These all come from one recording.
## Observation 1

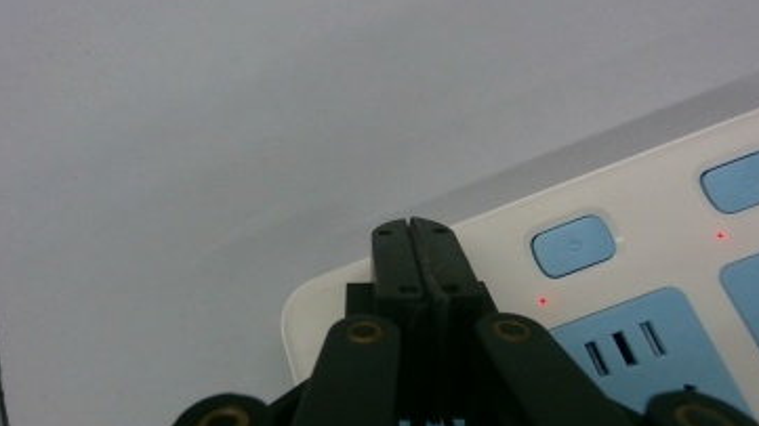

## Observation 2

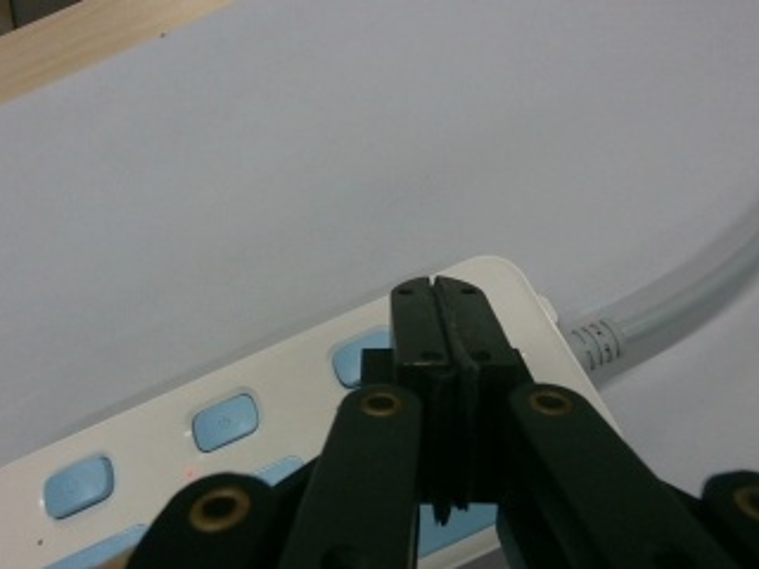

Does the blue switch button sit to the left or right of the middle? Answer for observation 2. left
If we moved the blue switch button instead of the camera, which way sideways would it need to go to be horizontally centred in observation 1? left
